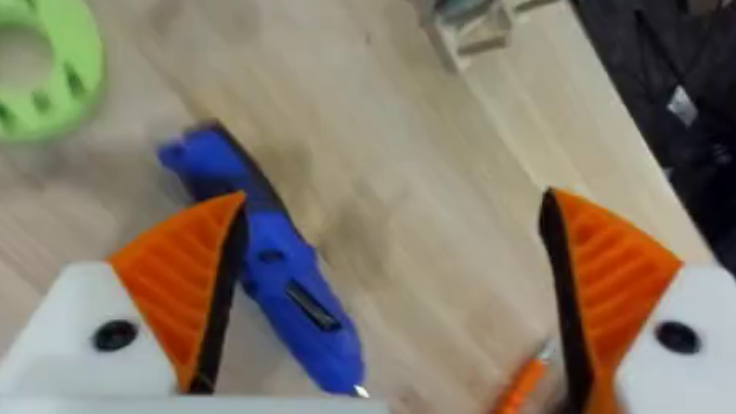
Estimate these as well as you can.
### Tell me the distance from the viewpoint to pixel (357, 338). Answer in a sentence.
The range from the camera to pixel (357, 338) is 16.8 in.

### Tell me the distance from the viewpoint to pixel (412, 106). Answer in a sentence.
The range from the camera to pixel (412, 106) is 18.2 in.

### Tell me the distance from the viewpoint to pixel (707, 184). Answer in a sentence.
The range from the camera to pixel (707, 184) is 86.9 in.

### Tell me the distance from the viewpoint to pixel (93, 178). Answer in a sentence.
The range from the camera to pixel (93, 178) is 14.4 in.

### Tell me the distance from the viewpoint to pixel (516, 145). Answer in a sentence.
The range from the camera to pixel (516, 145) is 20.3 in.

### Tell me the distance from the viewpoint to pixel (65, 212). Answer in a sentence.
The range from the camera to pixel (65, 212) is 14.2 in.

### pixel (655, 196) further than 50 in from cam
no

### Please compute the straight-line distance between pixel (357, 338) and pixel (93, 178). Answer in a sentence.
Taking depth into account, pixel (357, 338) and pixel (93, 178) are 8.0 in apart.

